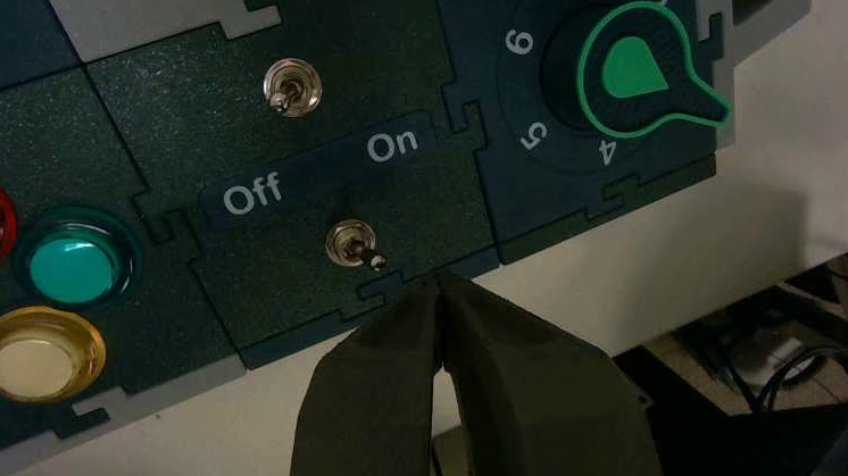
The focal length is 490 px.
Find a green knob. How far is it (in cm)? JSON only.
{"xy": [636, 68], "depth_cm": 15.2}
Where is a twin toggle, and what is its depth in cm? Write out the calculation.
Position in the image: (291, 86)
Edge pixels: (263, 88), (323, 88)
Size in pixels = 323 − 263 = 60 px
True size ≈ 1.8 cm
Distance from the camera = focal length × true size ÷ size in pixels = 490 × 1.8 ÷ 60 = 14.7 cm
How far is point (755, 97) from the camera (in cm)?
30.0
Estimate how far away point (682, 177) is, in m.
0.197
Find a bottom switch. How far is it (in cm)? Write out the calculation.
Position in the image: (350, 247)
Edge pixels: (325, 241), (375, 244)
Size in pixels = √((375 − 325)² + (244 − 241)²) = 50 px
True size ≈ 1.7 cm
Distance from the camera = focal length × true size ÷ size in pixels = 490 × 1.7 ÷ 50 = 16.7 cm
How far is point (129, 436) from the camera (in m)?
0.262
